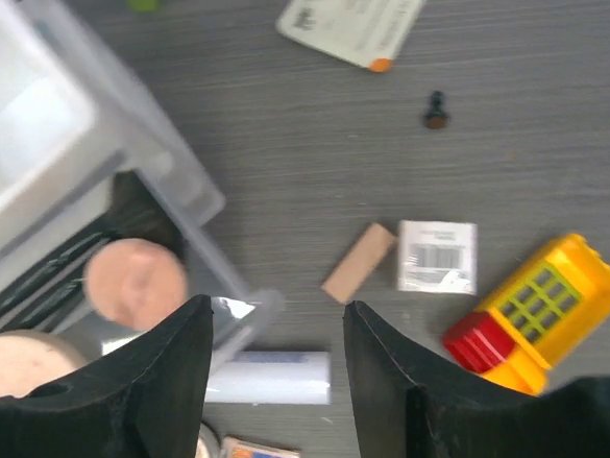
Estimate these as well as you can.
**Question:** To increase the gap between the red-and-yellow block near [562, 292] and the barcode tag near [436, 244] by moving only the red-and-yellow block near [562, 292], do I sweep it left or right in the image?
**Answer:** Right.

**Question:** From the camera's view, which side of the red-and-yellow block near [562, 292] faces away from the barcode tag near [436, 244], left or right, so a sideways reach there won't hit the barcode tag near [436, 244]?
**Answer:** Right.

